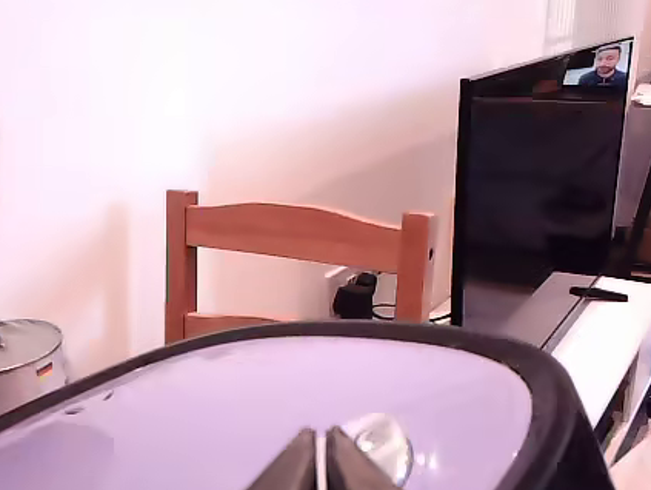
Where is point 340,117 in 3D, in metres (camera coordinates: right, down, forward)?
(0.024, -0.205, 1.141)

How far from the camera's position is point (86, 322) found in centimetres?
80.5

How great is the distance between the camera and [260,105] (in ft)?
3.231

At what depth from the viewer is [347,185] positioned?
1.192 meters

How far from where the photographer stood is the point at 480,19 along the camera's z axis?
1.459 m

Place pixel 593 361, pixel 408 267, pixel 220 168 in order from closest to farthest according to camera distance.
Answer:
1. pixel 408 267
2. pixel 220 168
3. pixel 593 361

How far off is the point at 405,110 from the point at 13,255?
2.600ft

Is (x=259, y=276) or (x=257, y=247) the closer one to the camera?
(x=257, y=247)

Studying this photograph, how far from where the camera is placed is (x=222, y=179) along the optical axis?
37.24 inches

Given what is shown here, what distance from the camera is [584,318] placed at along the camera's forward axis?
150.6 cm

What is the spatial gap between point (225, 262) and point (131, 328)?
18.2 centimetres

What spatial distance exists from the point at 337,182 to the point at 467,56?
471 mm

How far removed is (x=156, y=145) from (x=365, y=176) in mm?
473

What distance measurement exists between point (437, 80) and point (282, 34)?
1.533ft

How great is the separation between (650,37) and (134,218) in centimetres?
197.8

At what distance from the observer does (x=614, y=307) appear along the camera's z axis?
5.113 ft

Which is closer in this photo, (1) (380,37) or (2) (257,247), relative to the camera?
(2) (257,247)

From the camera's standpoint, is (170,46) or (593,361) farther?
(593,361)

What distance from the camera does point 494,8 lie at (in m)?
1.500

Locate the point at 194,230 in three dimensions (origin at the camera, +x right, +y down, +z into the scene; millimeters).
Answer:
(-151, -17, 802)

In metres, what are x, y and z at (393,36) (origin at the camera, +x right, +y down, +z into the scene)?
(0.114, -0.354, 1.220)

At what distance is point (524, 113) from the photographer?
104.5 cm

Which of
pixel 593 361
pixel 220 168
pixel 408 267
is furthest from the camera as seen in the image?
pixel 593 361
